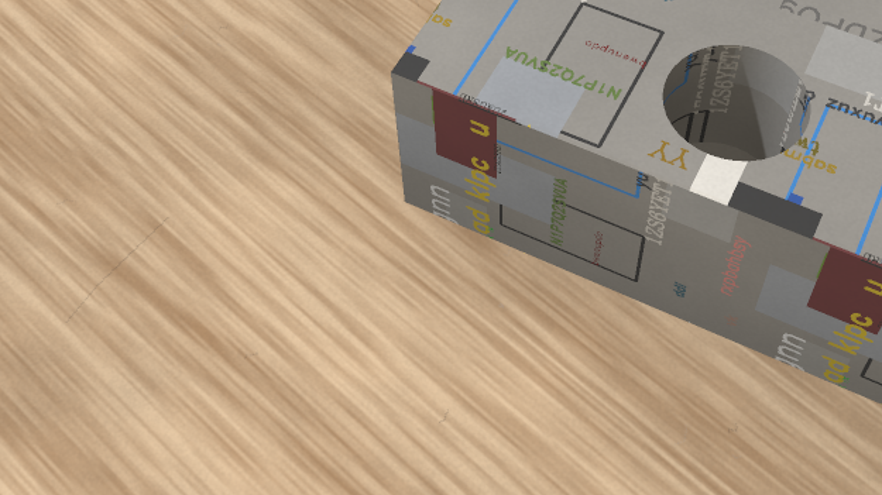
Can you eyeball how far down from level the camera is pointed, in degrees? about 59°
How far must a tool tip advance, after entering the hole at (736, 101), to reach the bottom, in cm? about 3.2 cm
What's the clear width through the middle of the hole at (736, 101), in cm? about 2.8 cm
